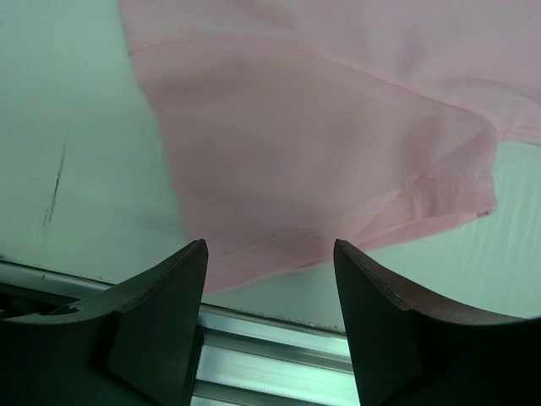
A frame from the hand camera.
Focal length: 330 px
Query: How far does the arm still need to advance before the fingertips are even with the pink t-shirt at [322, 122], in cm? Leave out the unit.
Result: 5.4
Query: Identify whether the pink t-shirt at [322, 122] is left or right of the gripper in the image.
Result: right
